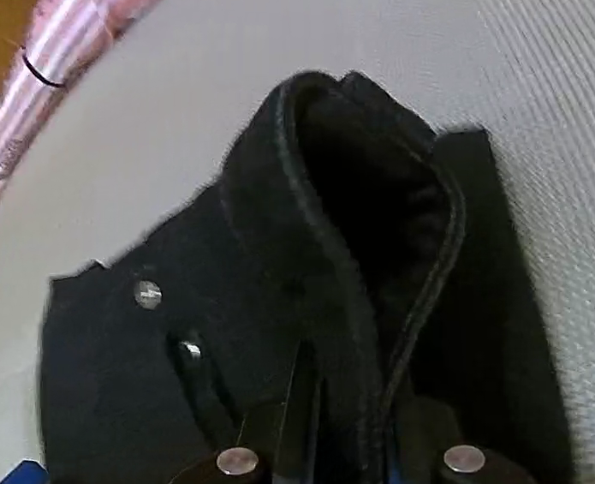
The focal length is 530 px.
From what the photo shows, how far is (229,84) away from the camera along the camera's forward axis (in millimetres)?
290

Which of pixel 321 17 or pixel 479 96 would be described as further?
pixel 321 17

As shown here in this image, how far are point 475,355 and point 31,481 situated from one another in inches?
10.03

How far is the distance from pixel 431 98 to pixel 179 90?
0.20 metres

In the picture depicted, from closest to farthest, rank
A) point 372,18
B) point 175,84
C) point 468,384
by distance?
point 468,384 → point 372,18 → point 175,84

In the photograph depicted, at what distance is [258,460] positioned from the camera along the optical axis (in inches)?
3.25

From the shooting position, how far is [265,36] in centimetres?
27.9

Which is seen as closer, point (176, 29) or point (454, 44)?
point (454, 44)

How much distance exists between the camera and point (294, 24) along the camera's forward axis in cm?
26.2

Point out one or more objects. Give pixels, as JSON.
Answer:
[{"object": "pants", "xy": [352, 242]}]

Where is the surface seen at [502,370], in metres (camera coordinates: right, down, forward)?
(0.054, 0.035, 0.131)

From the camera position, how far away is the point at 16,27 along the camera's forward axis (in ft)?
2.14

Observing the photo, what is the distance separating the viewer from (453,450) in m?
0.08

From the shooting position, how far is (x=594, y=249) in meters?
0.13

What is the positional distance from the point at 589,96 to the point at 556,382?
8.7cm

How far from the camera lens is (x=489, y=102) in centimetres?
16.6

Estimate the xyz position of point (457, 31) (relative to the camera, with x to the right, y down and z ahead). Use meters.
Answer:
(0.060, -0.080, 0.183)

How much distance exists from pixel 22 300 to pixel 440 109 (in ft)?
1.48
